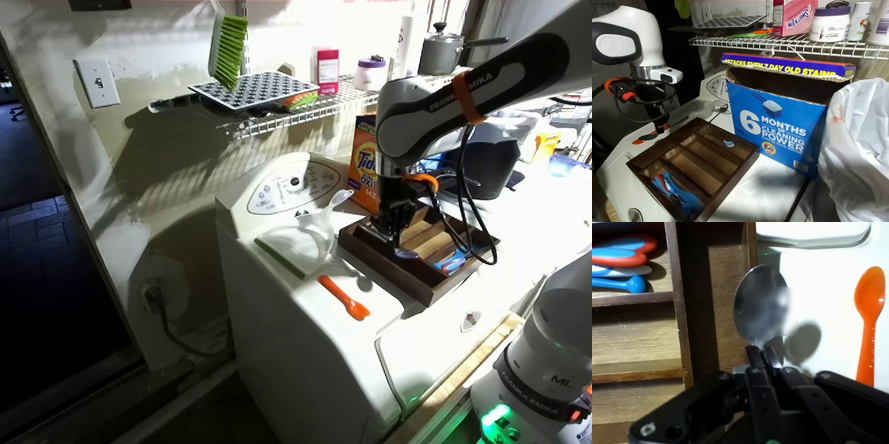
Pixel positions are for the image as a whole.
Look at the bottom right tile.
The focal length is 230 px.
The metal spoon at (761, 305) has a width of 4.2 centimetres.
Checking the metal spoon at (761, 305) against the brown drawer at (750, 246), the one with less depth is the metal spoon.
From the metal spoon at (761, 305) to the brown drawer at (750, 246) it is 6.1 centimetres.
